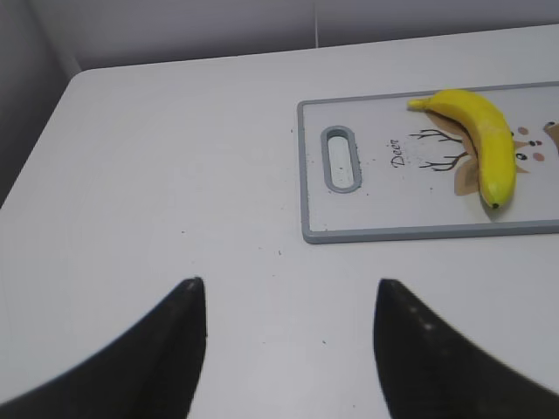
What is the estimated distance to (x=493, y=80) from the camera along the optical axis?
1.875 feet

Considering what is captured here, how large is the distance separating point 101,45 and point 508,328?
27.13 inches

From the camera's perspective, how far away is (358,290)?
1.263 ft

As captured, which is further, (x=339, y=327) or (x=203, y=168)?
(x=203, y=168)

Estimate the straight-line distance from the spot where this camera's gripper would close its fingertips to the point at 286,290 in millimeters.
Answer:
277

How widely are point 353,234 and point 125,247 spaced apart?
23.2cm

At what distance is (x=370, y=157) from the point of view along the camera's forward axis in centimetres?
48.9

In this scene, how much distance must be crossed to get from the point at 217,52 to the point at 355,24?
8.97 inches

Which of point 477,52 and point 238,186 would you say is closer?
point 238,186

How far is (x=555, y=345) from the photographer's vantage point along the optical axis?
1.107 feet

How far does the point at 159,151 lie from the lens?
0.54 metres

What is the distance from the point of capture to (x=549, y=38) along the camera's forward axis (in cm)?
62.9

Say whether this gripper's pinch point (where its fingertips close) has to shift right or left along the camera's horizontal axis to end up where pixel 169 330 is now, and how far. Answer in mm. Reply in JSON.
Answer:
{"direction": "left", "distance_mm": 25}

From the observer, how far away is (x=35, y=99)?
0.69 meters

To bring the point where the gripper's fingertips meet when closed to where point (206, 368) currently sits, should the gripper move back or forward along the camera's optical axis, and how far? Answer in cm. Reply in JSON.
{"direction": "forward", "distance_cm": 23.0}

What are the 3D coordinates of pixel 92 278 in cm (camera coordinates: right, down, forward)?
(-18.2, 8.2, 42.1)

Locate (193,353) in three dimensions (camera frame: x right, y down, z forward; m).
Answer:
(-0.021, 0.039, 0.106)

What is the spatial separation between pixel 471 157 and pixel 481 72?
0.591 feet

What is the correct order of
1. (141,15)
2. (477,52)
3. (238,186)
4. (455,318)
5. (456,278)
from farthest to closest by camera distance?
1. (141,15)
2. (477,52)
3. (238,186)
4. (456,278)
5. (455,318)

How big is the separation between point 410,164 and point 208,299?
0.26 m

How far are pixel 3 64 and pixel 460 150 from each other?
2.076ft

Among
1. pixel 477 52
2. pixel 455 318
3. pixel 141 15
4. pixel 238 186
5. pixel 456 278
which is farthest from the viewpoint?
pixel 141 15

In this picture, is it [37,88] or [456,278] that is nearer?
[456,278]

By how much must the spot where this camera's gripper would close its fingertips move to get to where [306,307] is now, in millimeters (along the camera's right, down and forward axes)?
(21, 64, 258)

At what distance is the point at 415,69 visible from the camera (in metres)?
0.61

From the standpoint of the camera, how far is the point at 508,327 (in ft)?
1.15

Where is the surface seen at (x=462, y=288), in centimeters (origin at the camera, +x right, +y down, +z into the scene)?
(15.9, 8.1, 37.7)
